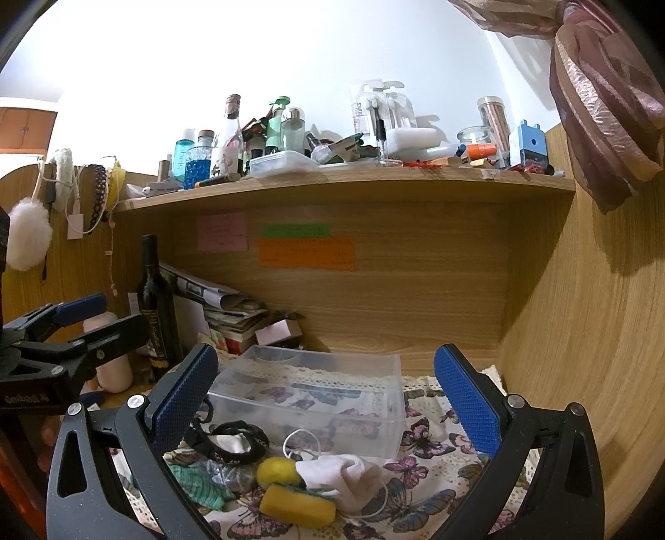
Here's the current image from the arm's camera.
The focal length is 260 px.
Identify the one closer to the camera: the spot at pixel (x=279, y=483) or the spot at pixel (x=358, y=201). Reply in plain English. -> Looks like the spot at pixel (x=279, y=483).
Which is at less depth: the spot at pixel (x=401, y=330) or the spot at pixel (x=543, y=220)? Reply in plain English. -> The spot at pixel (x=543, y=220), it seems.
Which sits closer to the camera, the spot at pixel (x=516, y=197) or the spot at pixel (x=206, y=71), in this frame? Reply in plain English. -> The spot at pixel (x=516, y=197) is nearer the lens.
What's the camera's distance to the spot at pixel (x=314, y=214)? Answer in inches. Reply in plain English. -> Around 19.7 inches.
